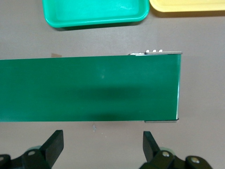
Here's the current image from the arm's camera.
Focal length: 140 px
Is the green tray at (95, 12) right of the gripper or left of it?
Looks like left.
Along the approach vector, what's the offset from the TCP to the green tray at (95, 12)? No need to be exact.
Still 21 cm.
